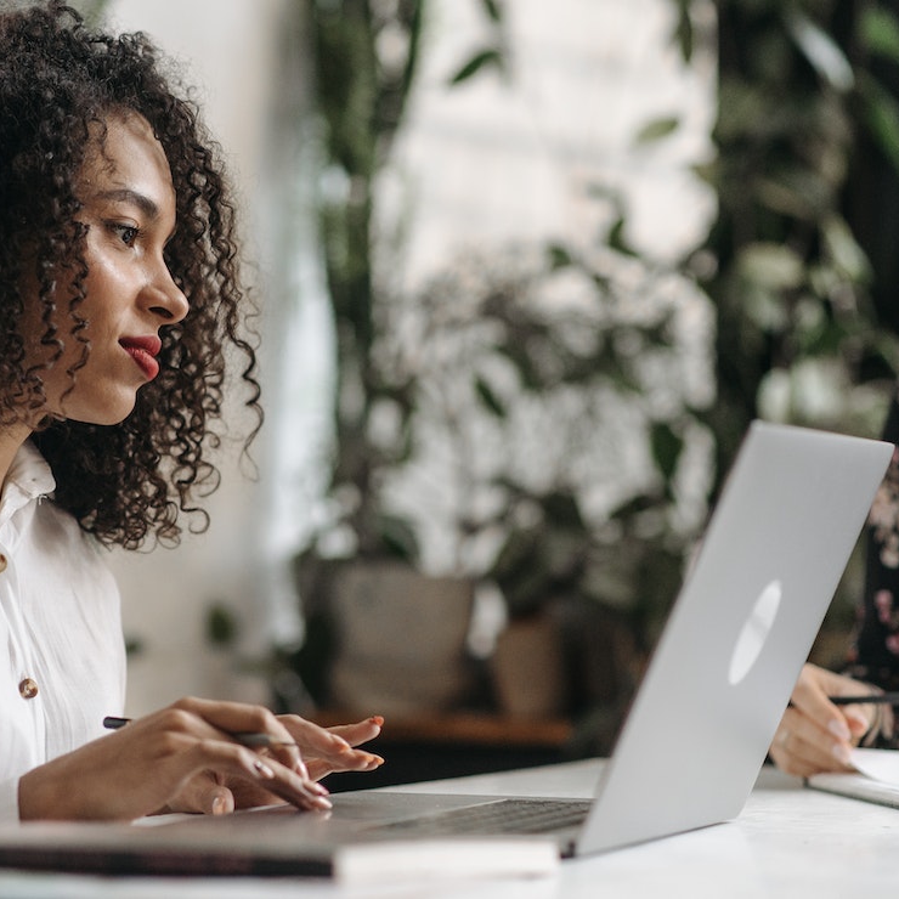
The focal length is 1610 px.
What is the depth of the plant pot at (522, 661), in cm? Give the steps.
Opposite edges: (527, 619), (527, 722)
True span ≈ 21.1 cm
Span in the image = 722 - 619 = 103 px
Distance = focal length × true span / span in the image = 1610 × 21.1 / 103 = 329.8 cm
